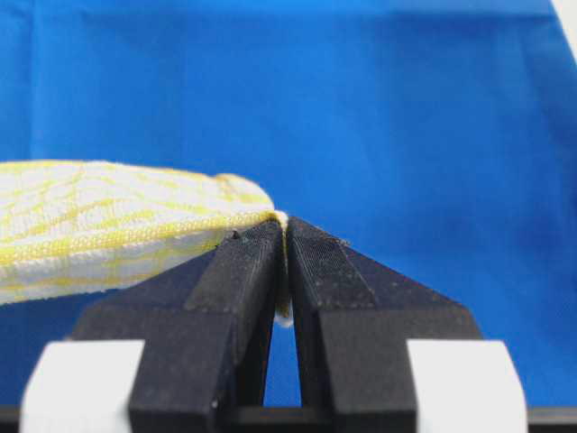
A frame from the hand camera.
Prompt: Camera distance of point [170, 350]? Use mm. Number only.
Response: 71

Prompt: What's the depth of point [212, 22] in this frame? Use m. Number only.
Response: 0.289

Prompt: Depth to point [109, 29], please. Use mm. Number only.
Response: 277

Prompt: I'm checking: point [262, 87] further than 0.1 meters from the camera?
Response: Yep

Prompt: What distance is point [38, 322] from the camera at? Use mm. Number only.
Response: 222

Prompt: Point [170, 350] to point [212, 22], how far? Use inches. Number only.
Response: 9.7

